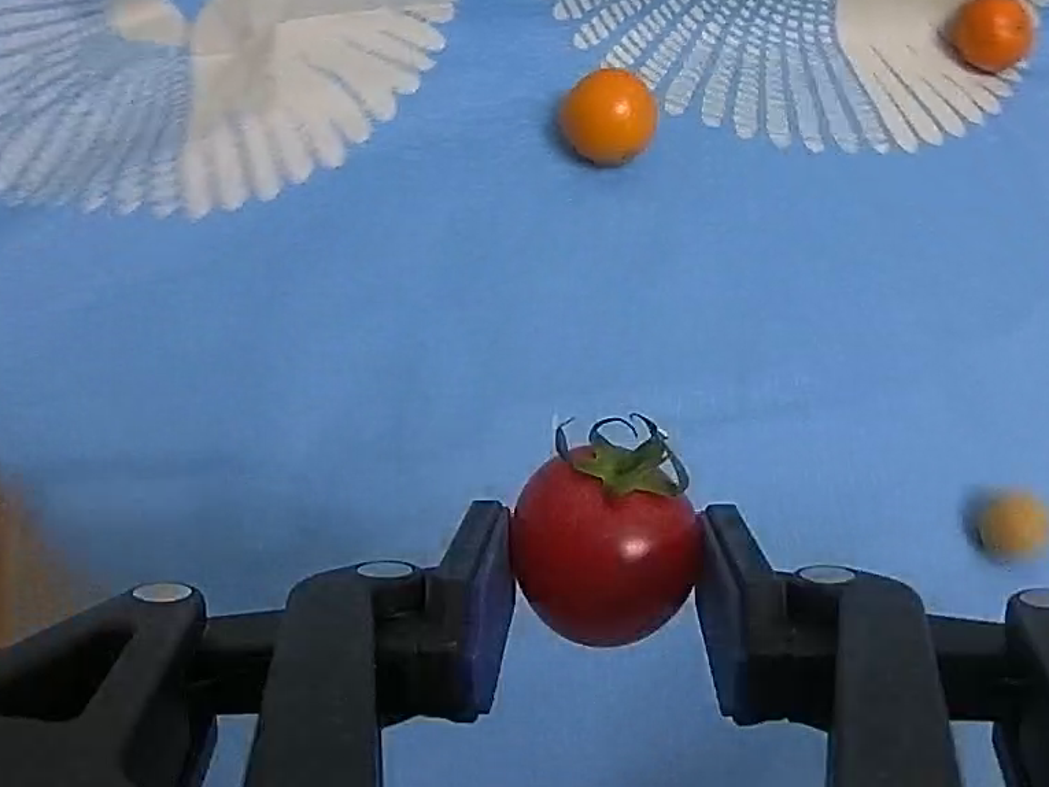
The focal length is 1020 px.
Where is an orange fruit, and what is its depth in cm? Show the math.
Pixel: (610, 117)
Edges: (568, 144), (649, 90)
Apparent span = √((649 − 568)² + (144 − 90)²) = 97 px
True span ≈ 3.8 cm
Distance = focal length × true span ÷ apparent span = 1020 × 3.8 ÷ 97 = 40.0 cm
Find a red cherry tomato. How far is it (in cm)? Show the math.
Pixel: (604, 538)
Edges: (582, 446), (628, 644)
Apparent span = √((628 − 582)² + (644 − 446)²) = 203 px
True span ≈ 2.8 cm
Distance = focal length × true span ÷ apparent span = 1020 × 2.8 ÷ 203 = 14.1 cm
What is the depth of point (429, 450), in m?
0.339
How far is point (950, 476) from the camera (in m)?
0.351
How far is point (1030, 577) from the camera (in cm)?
33.1
